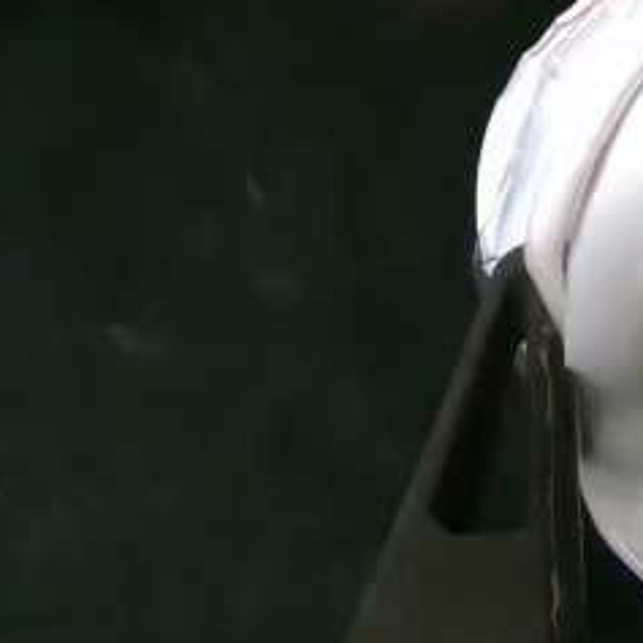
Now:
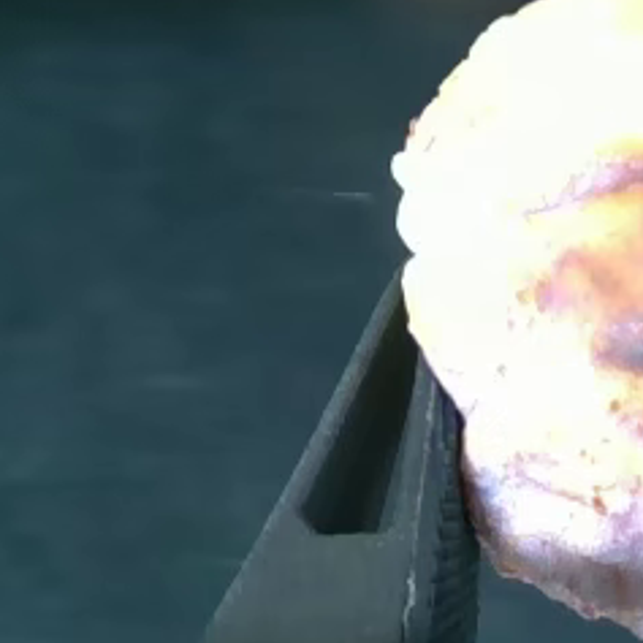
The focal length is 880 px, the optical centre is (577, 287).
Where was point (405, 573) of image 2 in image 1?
on the gripper
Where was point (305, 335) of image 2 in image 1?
hidden
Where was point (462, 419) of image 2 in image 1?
moved
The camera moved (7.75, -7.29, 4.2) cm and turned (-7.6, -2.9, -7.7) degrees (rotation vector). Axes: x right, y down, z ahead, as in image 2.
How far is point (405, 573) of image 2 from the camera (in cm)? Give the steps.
In image 1: it moves with the camera, so can't triangulate
Estimated depth ≈ 7.2 cm
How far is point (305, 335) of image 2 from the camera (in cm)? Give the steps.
In image 1: hidden, so can't triangulate
Estimated depth ≈ 16.9 cm
